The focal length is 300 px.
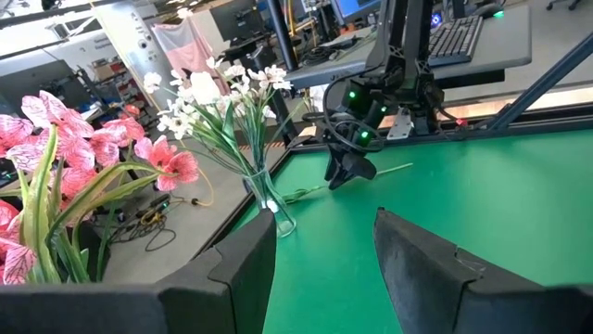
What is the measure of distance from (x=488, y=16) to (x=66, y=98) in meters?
3.18

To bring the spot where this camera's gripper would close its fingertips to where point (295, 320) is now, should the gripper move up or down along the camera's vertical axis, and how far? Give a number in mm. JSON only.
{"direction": "down", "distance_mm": 190}

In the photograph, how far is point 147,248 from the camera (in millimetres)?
2371

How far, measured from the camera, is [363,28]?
1.30 meters

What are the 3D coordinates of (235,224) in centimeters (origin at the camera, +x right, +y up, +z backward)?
(-14.0, -12.2, -66.2)

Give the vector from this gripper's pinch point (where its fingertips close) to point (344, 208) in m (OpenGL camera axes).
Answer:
(0.077, -0.056, -0.475)

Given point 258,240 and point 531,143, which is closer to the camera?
point 258,240

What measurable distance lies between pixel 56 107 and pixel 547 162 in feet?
2.10

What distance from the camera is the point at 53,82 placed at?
2575 mm

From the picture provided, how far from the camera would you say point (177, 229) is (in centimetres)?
245.5

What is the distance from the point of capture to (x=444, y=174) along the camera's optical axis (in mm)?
562

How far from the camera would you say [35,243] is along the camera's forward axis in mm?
155

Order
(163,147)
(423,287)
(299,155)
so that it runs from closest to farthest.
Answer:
(423,287), (163,147), (299,155)

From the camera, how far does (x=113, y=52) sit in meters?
5.07

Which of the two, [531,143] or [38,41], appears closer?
[531,143]

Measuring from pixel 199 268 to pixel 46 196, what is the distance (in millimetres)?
153

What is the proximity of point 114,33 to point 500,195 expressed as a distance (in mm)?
6080

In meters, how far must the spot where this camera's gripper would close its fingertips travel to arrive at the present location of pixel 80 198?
0.15

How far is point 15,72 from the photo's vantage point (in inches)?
94.85

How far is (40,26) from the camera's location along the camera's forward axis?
4.52m

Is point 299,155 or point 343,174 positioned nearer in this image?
point 343,174

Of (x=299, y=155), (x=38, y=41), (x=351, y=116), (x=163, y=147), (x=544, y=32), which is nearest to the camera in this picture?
(x=163, y=147)

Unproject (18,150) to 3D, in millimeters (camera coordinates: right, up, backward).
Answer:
(-147, 10, -156)

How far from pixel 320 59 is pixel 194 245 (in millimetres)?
1667

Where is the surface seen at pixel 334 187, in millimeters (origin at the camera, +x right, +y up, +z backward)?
(74, -39, -634)

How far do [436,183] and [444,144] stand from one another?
13.8cm

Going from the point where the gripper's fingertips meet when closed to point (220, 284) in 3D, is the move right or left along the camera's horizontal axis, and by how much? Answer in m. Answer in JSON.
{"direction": "left", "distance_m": 0.025}
